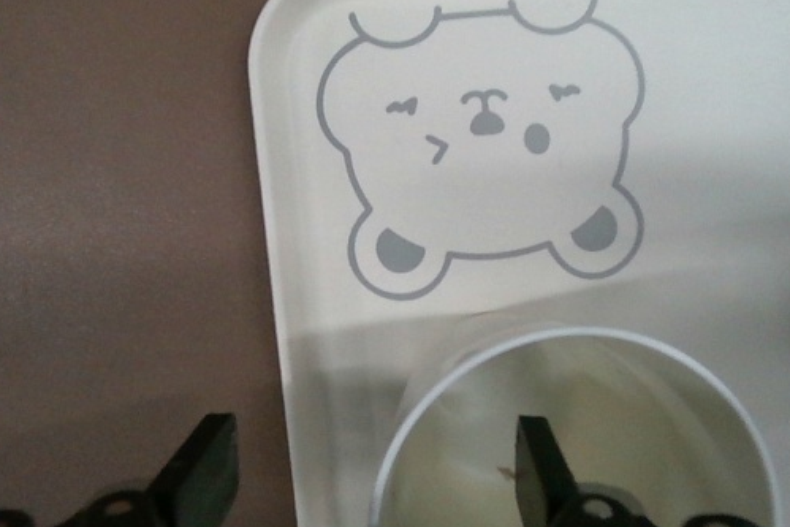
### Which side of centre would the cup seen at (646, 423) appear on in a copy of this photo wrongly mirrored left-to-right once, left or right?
left

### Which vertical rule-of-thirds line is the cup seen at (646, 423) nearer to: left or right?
right

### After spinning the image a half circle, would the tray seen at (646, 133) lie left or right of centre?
left

